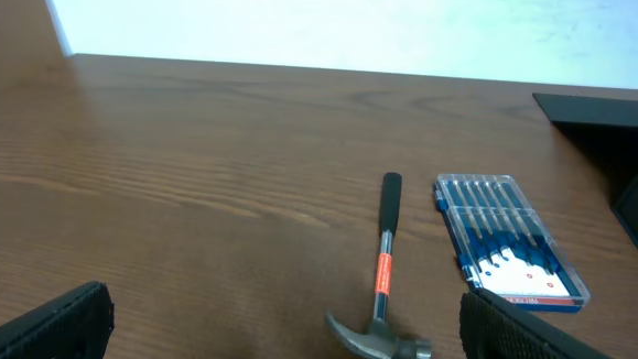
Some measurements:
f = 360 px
**Question:** Hey, is the hammer located at (384,278) within 8 cm of your fingertips right now?
[A] No [B] Yes
**Answer:** A

